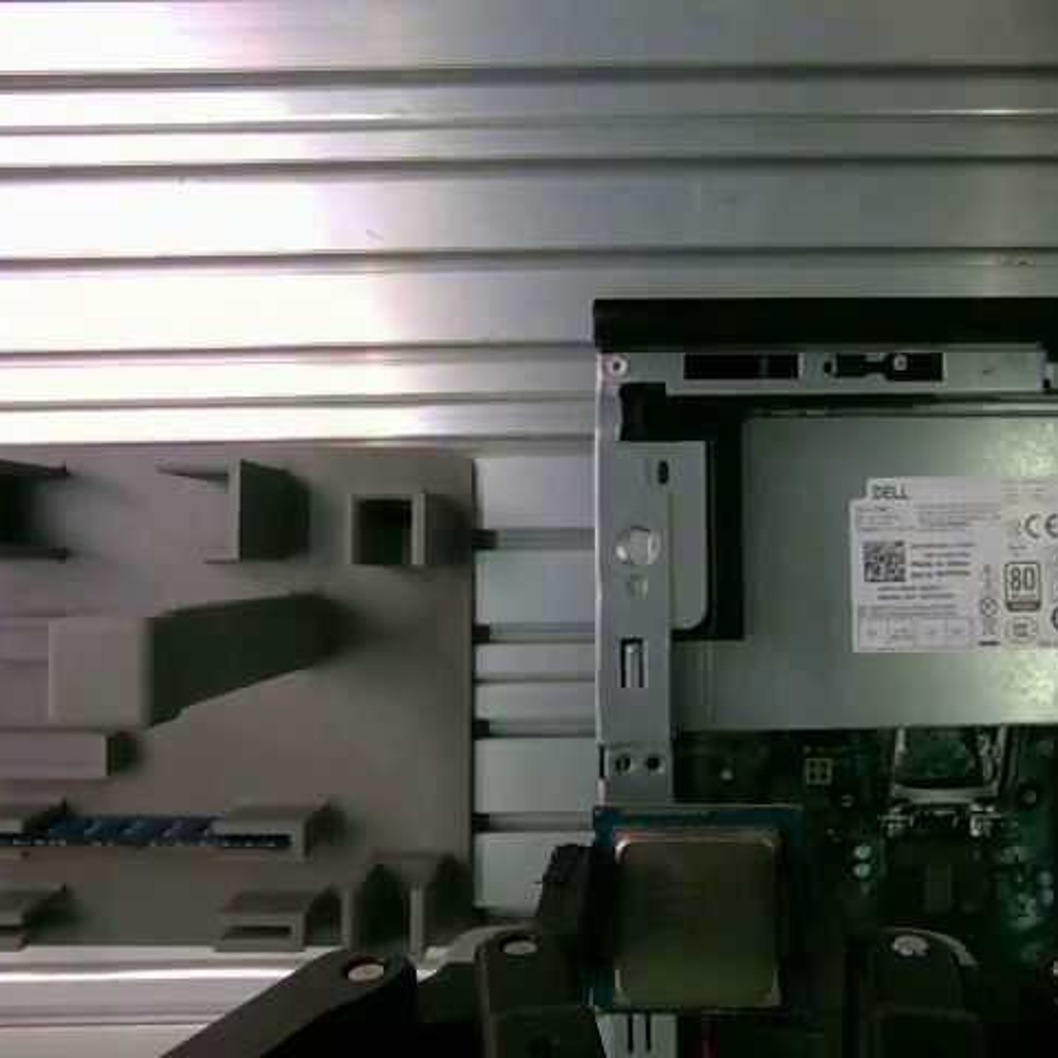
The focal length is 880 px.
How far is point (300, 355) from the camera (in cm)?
37.2
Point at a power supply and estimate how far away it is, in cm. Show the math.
Position in the image: (957, 563)
Edge pixels: (951, 404), (951, 724)
Span in the image = 724 - 404 = 320 px
Physical span: about 7.8 cm
Distance from the camera = focal length * physical span / span in the image = 880 * 7.8 / 320 = 21.4 cm
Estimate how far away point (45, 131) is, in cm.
37.3
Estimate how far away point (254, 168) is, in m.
0.37
